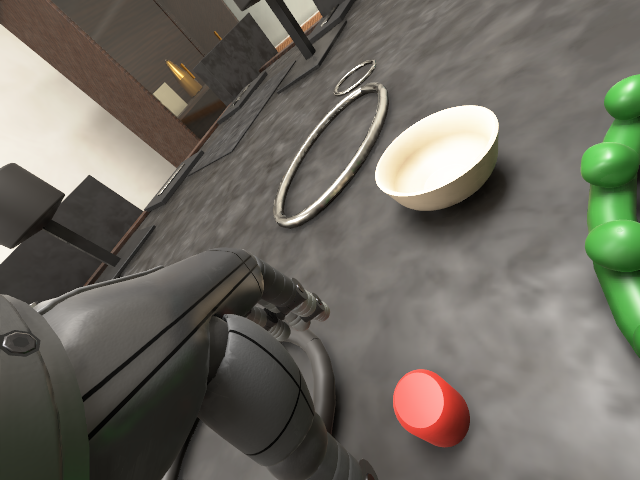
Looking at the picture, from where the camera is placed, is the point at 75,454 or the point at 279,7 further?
the point at 279,7

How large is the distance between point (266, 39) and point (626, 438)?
1.950 m

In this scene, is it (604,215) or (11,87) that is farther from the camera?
(11,87)

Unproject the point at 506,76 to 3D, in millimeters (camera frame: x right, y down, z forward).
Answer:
(194, -170, 314)

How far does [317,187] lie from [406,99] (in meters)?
0.173

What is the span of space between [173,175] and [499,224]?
117.2cm

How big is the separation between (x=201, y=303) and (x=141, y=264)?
0.820 metres

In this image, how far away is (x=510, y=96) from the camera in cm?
29.2

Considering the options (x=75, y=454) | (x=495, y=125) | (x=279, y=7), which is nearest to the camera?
(x=75, y=454)

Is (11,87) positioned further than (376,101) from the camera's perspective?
Yes

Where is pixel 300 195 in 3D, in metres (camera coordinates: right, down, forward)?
(-0.029, -0.066, 0.445)

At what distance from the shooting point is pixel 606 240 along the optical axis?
0.138 metres

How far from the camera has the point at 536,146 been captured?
9.42 inches

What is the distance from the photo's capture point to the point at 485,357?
6.87 inches

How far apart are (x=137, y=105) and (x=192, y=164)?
1.063 meters

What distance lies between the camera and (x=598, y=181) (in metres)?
0.165

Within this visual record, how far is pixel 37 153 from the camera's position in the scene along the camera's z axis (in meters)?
2.329

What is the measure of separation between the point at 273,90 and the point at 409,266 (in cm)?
96.8

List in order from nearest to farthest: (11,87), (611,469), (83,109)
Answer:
(611,469) < (11,87) < (83,109)

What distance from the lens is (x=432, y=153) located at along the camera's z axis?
28.8 cm

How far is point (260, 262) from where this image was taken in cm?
12.5

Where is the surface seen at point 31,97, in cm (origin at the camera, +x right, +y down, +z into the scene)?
(-223.3, -110.3, 233.5)

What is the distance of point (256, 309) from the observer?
168 millimetres
